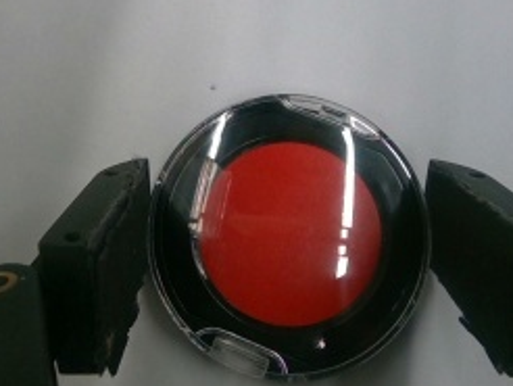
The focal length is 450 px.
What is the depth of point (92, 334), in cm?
6.6
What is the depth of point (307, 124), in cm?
9.2
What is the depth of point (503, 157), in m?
0.11
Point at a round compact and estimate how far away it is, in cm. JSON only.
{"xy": [288, 228], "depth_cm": 8.8}
